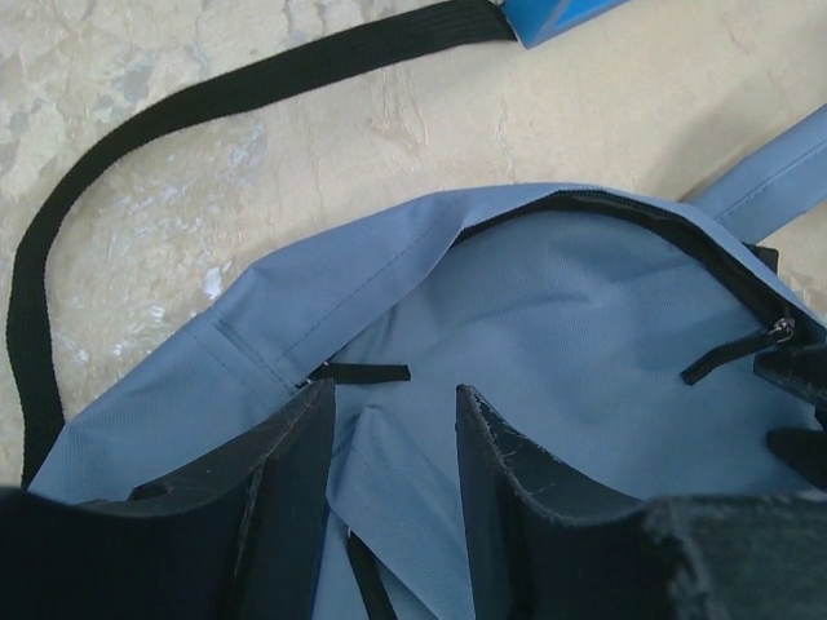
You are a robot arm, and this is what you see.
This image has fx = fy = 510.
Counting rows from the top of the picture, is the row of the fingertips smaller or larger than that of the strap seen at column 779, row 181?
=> Larger.
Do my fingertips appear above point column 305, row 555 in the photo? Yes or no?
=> Yes.
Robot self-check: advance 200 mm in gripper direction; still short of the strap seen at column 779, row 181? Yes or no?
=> No.
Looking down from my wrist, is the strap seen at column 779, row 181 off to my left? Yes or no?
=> No.
